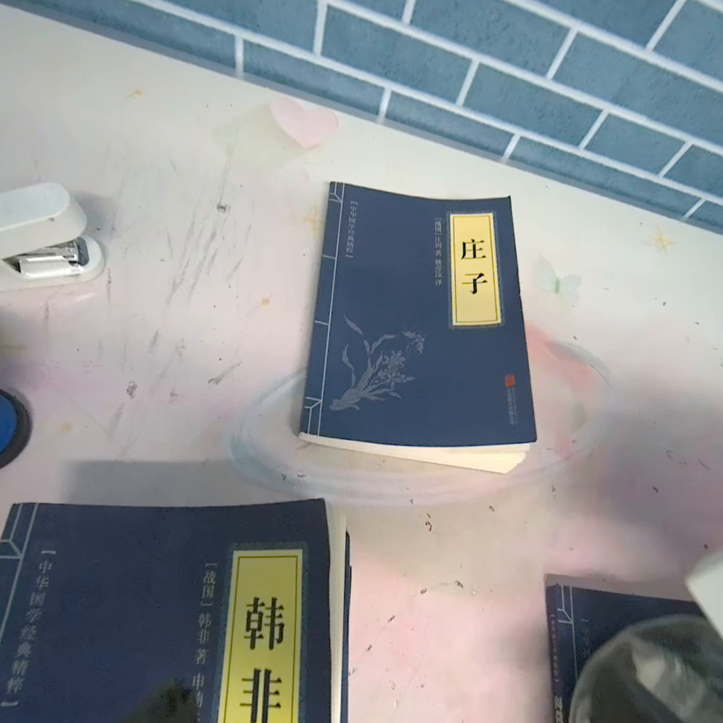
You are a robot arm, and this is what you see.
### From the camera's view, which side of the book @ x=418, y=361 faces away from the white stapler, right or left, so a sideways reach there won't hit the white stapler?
right

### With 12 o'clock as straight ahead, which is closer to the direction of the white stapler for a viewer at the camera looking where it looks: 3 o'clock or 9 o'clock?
9 o'clock

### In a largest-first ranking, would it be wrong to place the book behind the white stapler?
yes

